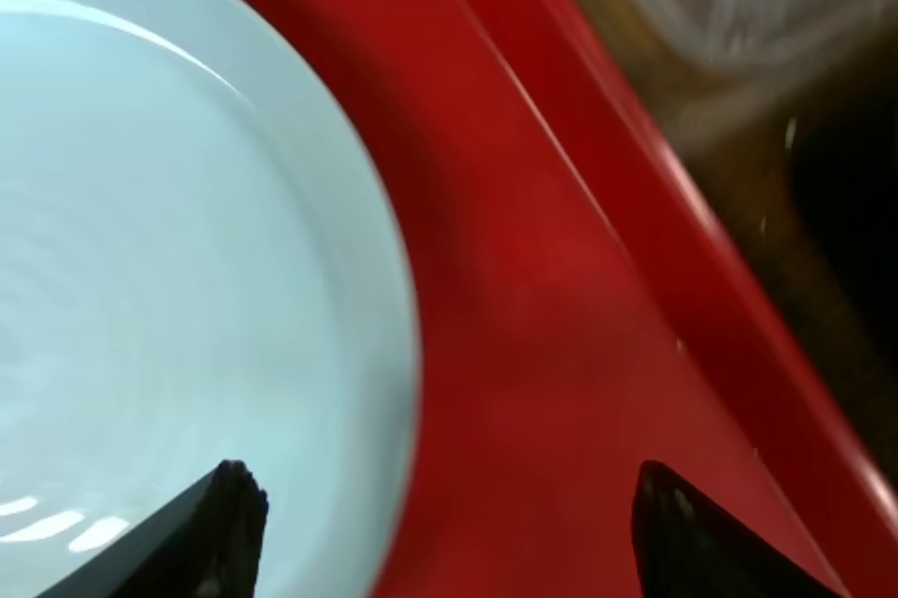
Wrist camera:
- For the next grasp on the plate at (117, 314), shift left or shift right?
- left
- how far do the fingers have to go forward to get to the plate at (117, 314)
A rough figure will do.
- Estimated 5 centimeters.
